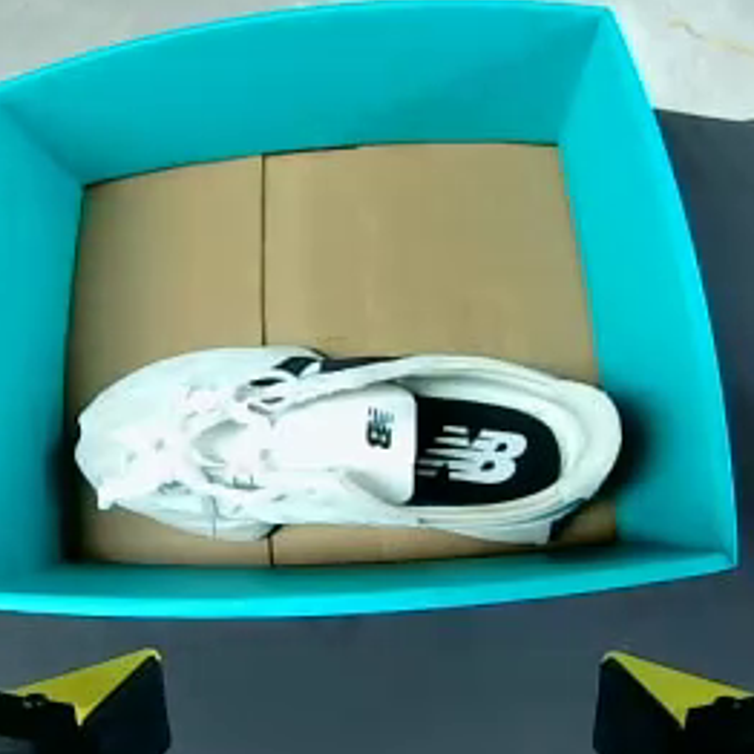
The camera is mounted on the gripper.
Input: Tap the sneaker seen at (214, 441) on its right side, camera view. Does the sneaker seen at (214, 441) end up farther or closer, relative to the black insole seen at (484, 453)?
Output: farther
Input: If you cut the photo vertically between the black insole seen at (484, 453) and the shoebox seen at (349, 179), would the shoebox seen at (349, 179) be on the right-hand piece?
Output: no
Input: Where would you grab the sneaker seen at (214, 441), its right or left side, to pull it in toward the middle of the image?
Output: right
